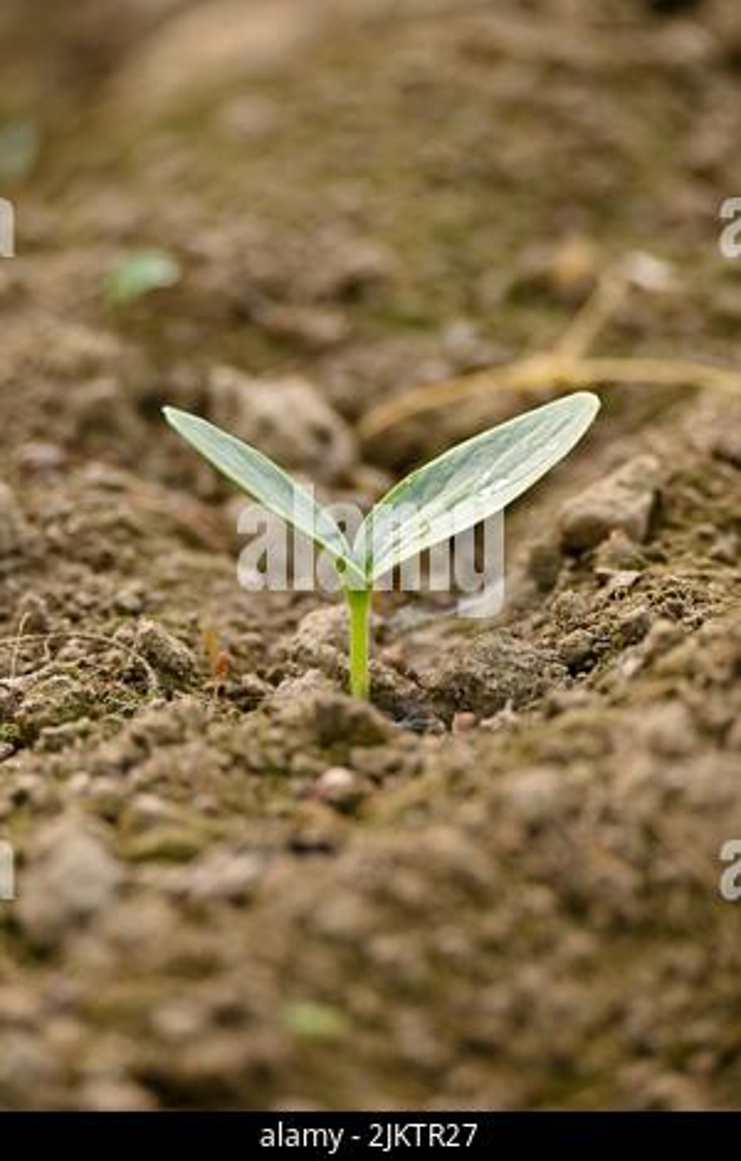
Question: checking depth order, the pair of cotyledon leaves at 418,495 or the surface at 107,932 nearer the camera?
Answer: Looks like the surface at 107,932.

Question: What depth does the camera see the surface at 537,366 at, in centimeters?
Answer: The depth is 43.0 cm.

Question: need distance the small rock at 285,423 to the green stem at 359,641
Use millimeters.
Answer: Roughly 95 mm.

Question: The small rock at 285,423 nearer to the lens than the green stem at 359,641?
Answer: Nope.

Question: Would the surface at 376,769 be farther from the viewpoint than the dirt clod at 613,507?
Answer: Nope.

